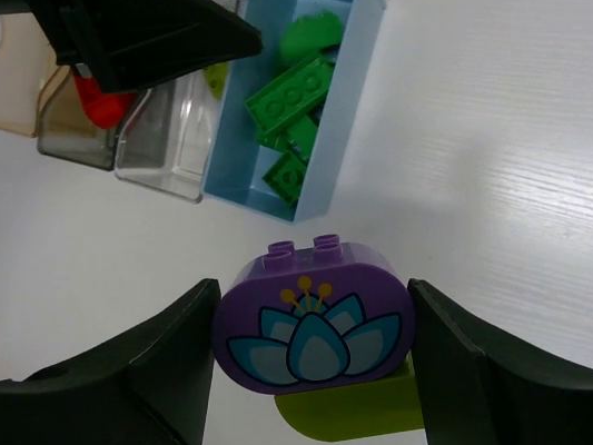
Looking through the camera, the spot at pixel (131,149) is about 353 mm away.
The segment joining the spot at pixel (131,149) and the spot at pixel (135,427) has a length of 309 mm.
In this image, the depth of the spot at pixel (289,442) is roughly 385 mm.
The spot at pixel (249,304) sits 129 mm from the camera.
The scene depth at the spot at pixel (165,41) is 222 mm.
